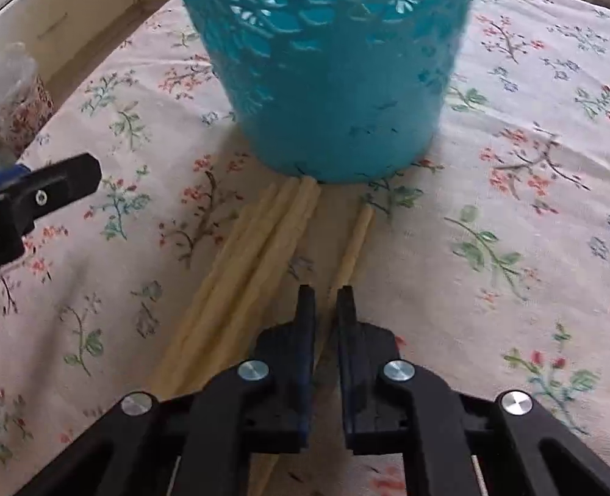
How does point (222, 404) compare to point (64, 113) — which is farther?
point (64, 113)

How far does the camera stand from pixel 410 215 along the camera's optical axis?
15.0cm

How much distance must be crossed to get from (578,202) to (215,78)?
216mm

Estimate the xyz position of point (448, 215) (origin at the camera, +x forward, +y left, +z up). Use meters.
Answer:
(0.148, -0.060, 0.013)

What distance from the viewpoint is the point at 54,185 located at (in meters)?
0.119

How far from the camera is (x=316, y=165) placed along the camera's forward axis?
152 mm

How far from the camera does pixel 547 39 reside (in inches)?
7.88

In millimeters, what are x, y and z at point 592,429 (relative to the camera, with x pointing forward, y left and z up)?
(94, -101, -70)

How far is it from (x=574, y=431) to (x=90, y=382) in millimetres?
183

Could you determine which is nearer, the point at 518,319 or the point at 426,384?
the point at 426,384

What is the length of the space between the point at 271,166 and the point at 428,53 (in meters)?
0.086

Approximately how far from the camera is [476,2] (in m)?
0.230

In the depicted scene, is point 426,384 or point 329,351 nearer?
point 426,384

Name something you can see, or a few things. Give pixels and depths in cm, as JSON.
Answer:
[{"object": "teal cut-out basket", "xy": [327, 12], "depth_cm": 8.7}]

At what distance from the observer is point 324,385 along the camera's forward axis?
121 mm

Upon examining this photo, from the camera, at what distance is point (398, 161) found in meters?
0.154

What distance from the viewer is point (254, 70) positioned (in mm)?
113

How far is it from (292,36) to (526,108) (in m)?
0.148
